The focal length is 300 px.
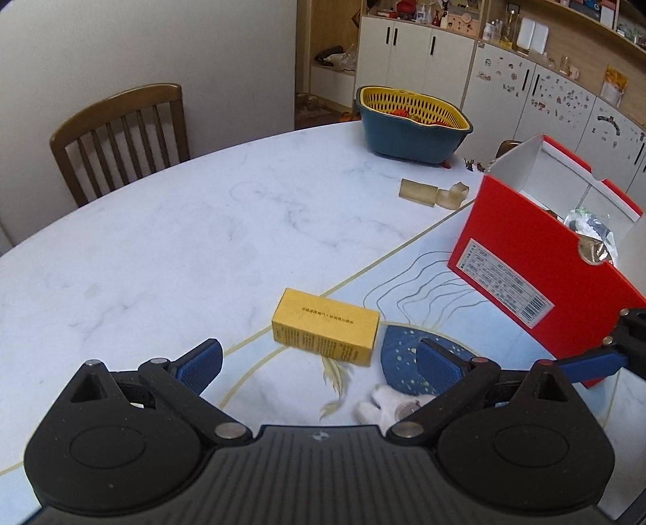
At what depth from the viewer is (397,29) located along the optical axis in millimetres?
1664

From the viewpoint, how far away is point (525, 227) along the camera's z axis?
0.198 metres

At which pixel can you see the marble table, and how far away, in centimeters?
[161,242], 28.6 centimeters

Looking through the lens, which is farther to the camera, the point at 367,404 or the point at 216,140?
the point at 216,140

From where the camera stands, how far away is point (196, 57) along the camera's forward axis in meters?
0.790

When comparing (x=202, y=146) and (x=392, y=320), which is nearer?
(x=392, y=320)

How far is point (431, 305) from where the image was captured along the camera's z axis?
0.255 metres

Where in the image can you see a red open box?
(537,259)

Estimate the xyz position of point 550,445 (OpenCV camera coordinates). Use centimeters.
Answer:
(4.8, 3.7, 4.1)

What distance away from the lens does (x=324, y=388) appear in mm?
202

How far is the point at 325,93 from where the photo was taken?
2.607 meters

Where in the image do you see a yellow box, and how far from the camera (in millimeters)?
[325, 332], 196 millimeters

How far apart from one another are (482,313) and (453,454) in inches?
9.38

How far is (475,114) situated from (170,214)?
202.8 centimetres

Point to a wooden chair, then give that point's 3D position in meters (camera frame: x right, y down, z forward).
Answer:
[131, 148], at (-0.625, -0.399, 0.799)

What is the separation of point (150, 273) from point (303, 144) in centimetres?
30.1

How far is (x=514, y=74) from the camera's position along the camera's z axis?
1258mm

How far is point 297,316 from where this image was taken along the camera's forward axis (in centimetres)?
20.3

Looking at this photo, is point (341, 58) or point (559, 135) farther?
point (341, 58)

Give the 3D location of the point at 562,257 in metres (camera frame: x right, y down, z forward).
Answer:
(0.189, -0.009, 0.180)

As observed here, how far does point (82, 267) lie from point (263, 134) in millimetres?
1108
